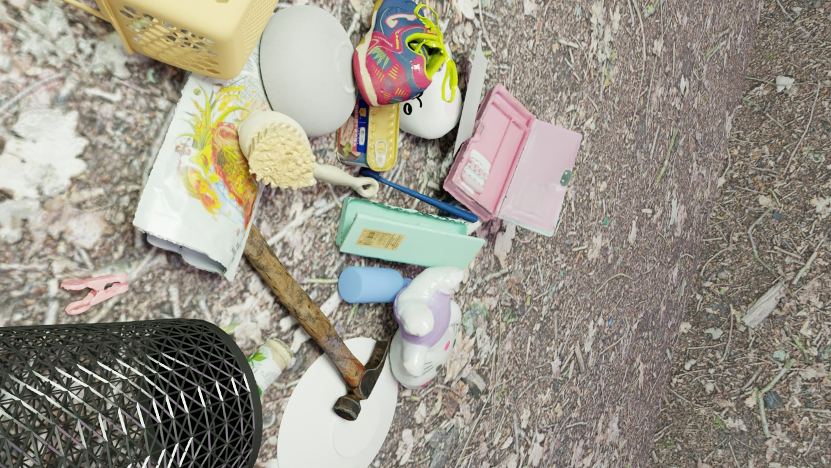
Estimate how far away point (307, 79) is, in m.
0.60
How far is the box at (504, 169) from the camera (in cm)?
91.7
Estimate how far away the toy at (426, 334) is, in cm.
83.8
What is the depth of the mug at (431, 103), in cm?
80.3
